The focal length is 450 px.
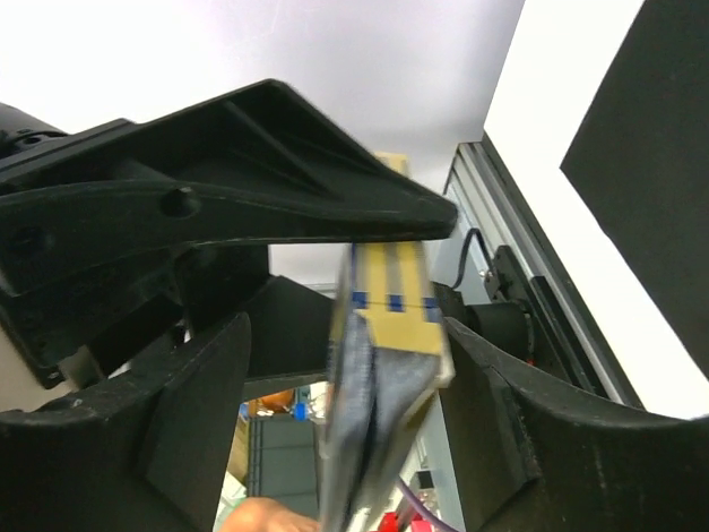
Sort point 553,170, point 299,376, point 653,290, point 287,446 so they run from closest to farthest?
1. point 299,376
2. point 653,290
3. point 553,170
4. point 287,446

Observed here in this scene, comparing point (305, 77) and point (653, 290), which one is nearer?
point (653, 290)

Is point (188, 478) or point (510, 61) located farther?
point (510, 61)

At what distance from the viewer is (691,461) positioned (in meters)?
0.044

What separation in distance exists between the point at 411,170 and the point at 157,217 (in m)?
0.584

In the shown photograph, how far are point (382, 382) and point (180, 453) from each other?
4.3 centimetres

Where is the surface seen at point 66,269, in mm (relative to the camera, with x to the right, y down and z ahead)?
(-70, 1, 106)

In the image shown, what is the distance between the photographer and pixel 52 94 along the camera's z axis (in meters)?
0.517

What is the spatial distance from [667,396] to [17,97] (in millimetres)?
710

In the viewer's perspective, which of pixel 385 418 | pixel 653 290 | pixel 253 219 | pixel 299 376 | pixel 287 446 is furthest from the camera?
pixel 287 446

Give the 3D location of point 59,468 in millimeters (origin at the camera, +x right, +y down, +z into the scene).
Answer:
(-35, 24, 52)

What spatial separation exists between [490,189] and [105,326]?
48.9cm

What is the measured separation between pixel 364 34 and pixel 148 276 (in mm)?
461

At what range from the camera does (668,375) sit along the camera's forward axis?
0.963ft

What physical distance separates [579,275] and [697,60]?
0.579ft

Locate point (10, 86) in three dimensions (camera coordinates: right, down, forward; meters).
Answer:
(-0.401, -0.209, 0.510)

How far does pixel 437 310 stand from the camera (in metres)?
0.107

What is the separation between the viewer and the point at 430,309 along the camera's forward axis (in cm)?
10.7

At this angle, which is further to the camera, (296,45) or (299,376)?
(296,45)

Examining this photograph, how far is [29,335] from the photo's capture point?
0.397ft

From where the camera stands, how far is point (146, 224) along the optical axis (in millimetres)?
111

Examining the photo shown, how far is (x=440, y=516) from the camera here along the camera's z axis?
2.480 feet

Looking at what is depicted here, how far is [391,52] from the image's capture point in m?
0.530
